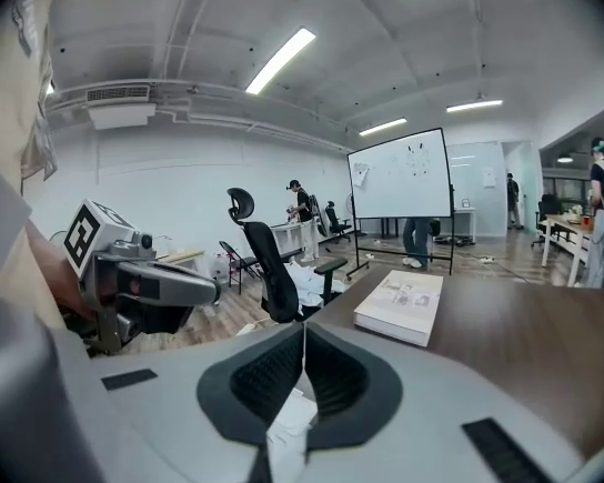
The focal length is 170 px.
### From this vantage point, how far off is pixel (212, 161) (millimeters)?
Approximately 2704 millimeters.

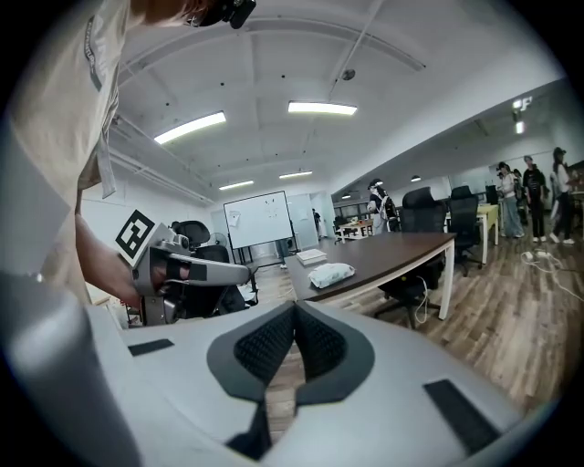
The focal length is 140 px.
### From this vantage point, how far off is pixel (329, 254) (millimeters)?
Approximately 1064 millimeters.

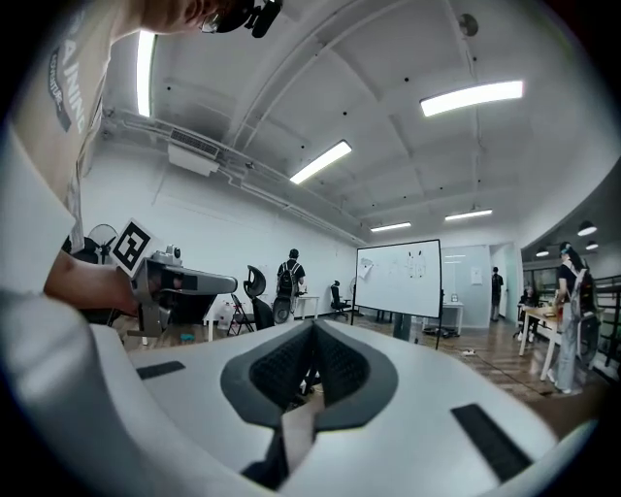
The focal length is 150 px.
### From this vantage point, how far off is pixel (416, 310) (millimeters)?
Approximately 1435 millimeters.

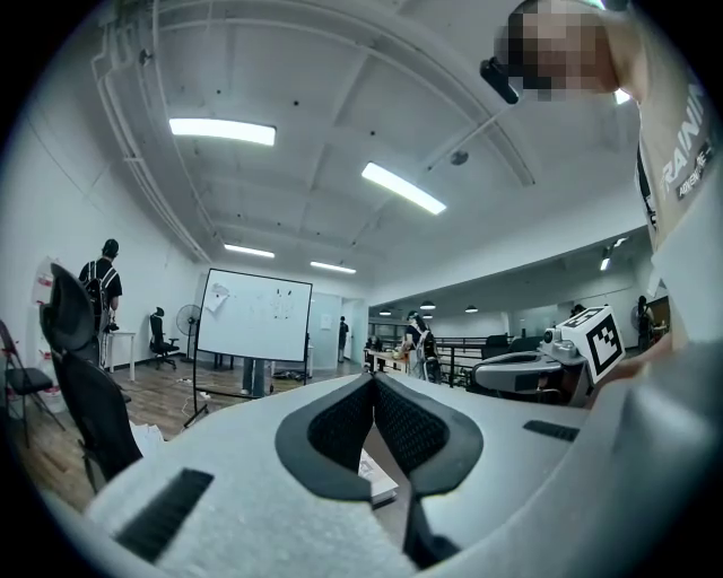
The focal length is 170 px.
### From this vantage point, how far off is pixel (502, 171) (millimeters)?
Approximately 1959 millimeters.

